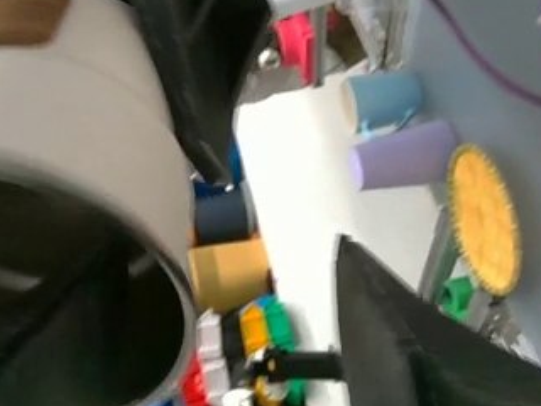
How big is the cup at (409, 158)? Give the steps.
True size ≈ 14.4 cm
Edge pixels: (352, 175), (458, 144)
Size in the image = √((458 − 352)² + (175 − 144)²) = 110 px
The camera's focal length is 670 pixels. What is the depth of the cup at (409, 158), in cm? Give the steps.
Depth = focal length × true size / size in the image = 670 × 14.4 / 110 = 87.7 cm
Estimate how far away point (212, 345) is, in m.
2.435
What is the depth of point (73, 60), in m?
0.134
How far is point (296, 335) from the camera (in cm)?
233.7
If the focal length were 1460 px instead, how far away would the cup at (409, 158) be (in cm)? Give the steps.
Depth = focal length × true size / size in the image = 1460 × 14.4 / 110 = 191.1 cm
